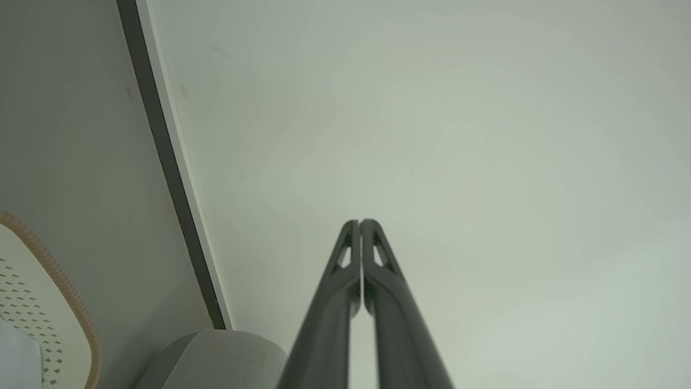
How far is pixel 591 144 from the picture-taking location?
0.648 meters

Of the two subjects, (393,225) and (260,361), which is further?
(393,225)

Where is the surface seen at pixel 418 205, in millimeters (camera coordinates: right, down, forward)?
(186, 29, 738)

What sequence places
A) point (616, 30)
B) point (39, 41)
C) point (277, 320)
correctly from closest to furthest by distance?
point (39, 41) → point (616, 30) → point (277, 320)

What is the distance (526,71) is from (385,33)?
0.993ft

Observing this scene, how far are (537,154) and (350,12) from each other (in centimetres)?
51.9

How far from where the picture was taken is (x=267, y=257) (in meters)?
0.833

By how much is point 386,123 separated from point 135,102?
1.809 ft

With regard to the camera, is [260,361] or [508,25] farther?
[260,361]

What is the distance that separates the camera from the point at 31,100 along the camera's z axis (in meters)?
0.433

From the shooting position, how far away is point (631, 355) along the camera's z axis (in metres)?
0.909

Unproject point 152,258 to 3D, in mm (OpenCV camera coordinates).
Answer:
(-462, 154, 698)

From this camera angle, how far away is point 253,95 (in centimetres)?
64.7

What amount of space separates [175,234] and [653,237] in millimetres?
1290

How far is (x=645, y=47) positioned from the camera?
21.96 inches

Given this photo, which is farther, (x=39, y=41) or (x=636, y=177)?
(x=636, y=177)

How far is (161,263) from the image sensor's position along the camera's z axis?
0.727m

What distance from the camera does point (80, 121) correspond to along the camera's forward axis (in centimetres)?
51.6

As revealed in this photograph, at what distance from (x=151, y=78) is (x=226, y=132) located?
7.35 inches

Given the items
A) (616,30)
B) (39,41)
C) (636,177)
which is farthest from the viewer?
(636,177)

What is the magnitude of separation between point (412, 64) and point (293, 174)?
361 millimetres

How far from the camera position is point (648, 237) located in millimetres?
732

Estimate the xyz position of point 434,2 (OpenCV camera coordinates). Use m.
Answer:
(0.168, -0.366, 0.555)
